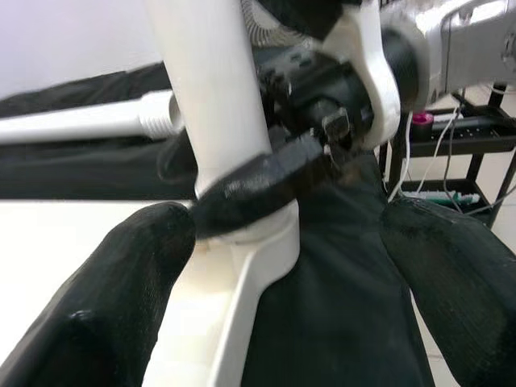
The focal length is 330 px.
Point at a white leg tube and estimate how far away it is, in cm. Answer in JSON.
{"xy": [201, 34], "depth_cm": 12.4}
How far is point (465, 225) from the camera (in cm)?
7.2
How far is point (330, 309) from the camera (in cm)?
18.2
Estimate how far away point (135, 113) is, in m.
0.356
